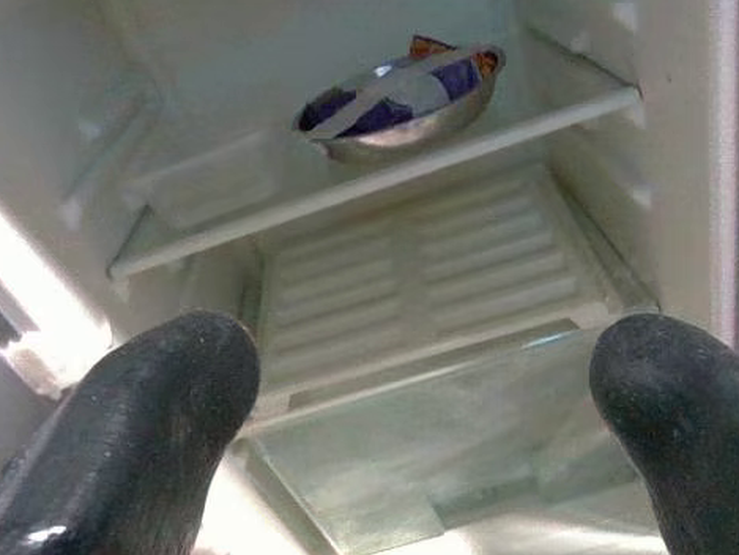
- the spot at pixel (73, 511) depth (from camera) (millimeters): 57
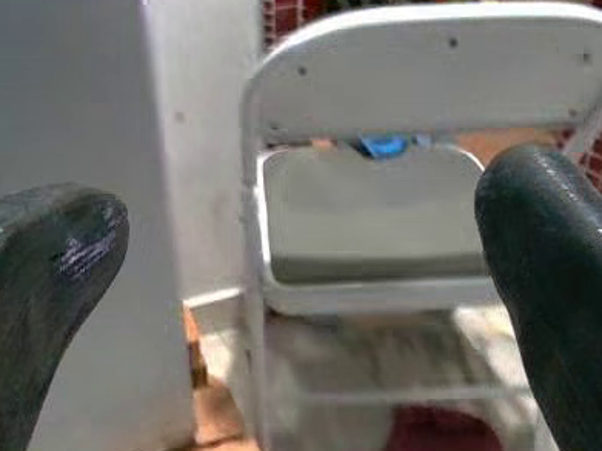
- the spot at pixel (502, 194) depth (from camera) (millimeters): 97
